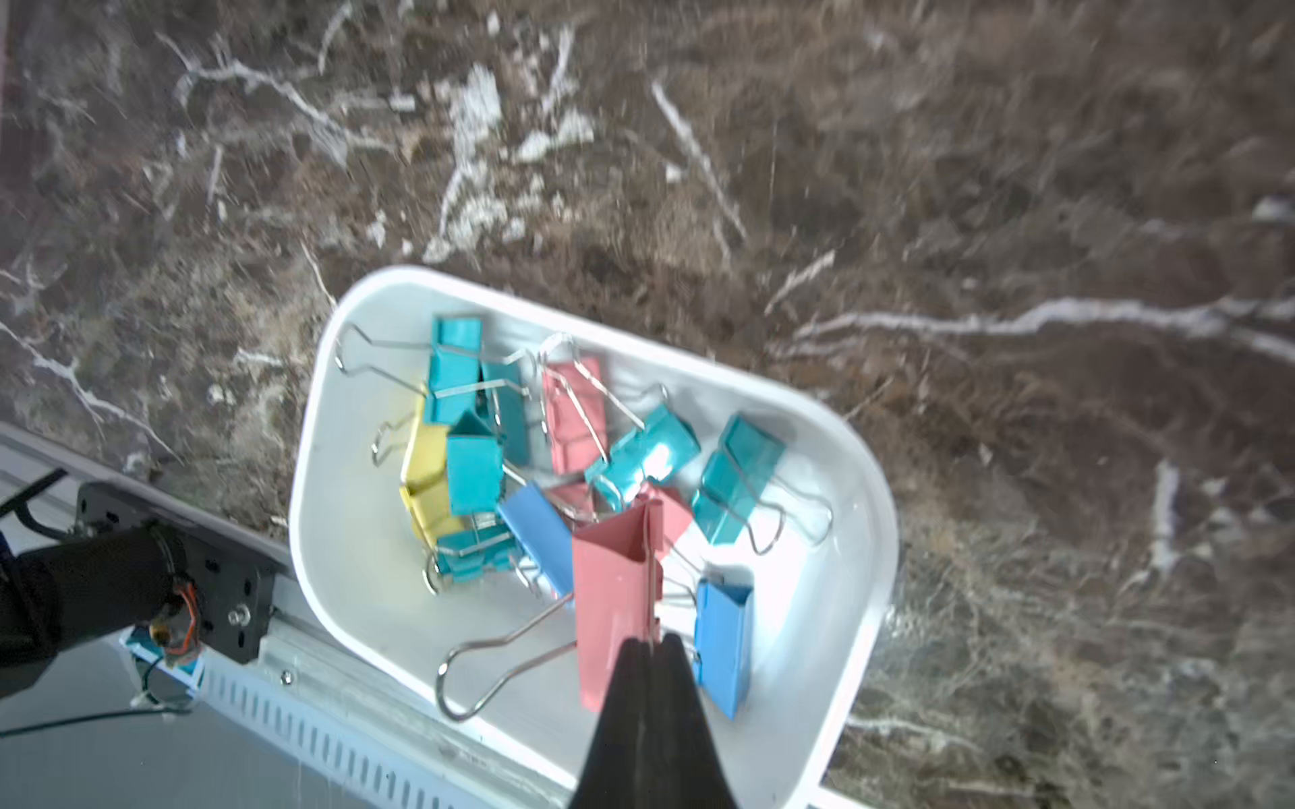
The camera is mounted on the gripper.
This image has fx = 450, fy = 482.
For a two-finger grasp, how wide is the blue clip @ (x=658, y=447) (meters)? Maybe 0.027 meters.
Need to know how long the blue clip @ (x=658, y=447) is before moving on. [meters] 0.050 meters end to end.
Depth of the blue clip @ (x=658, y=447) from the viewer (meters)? 0.206 meters from the camera.
